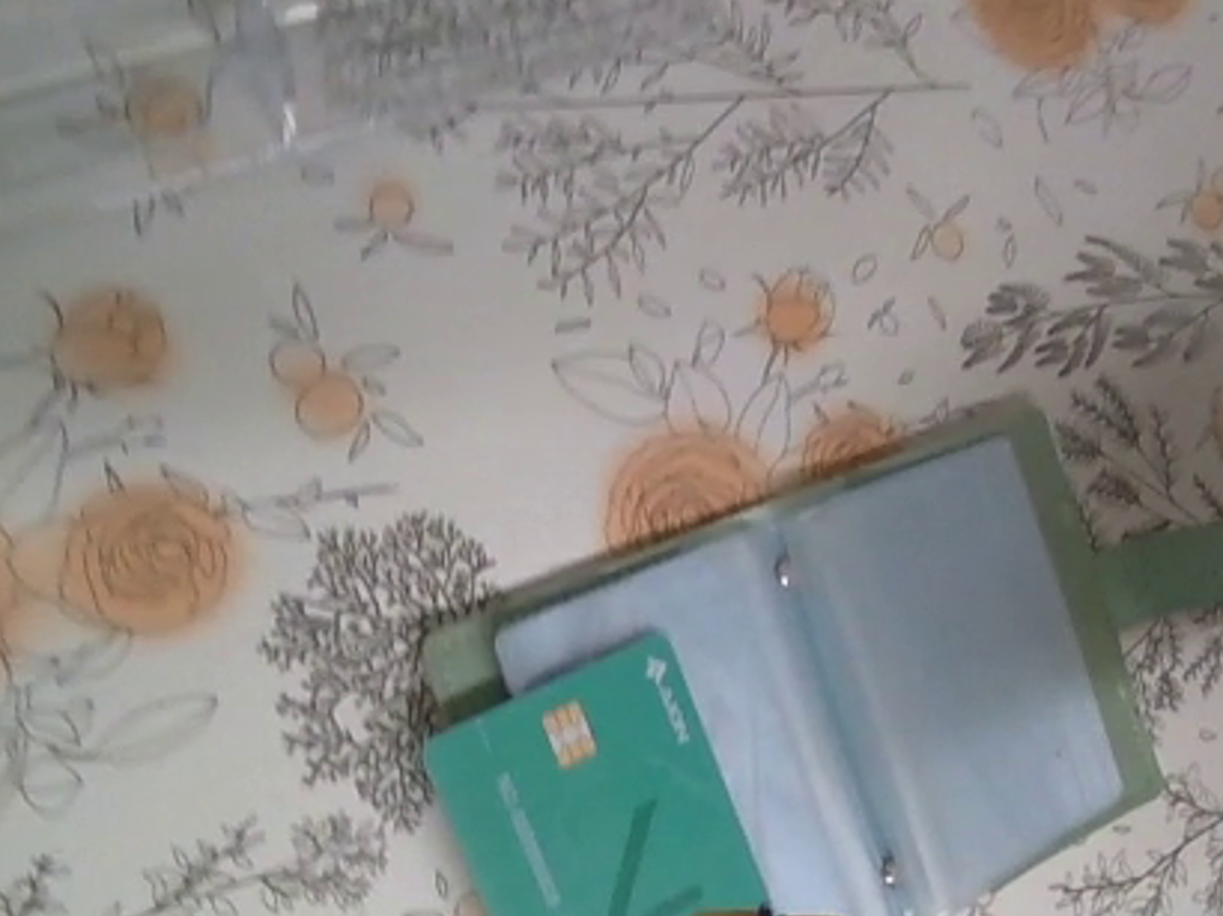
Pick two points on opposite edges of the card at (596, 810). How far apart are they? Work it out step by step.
Real size ≈ 5.3 cm
Opposite edges: (467, 861), (717, 764)
Size in the image = √((717 - 467)² + (861 - 764)²) = 268 px
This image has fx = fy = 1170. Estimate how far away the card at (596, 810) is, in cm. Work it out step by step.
Distance = focal length × real size / size in the image = 1170 × 5.3 / 268 = 23.1 cm
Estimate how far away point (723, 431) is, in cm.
25.7
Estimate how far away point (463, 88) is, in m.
0.239
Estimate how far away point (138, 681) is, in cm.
20.6
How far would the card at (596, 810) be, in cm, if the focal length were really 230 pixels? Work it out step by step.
Distance = focal length × real size / size in the image = 230 × 5.3 / 268 = 4.5 cm
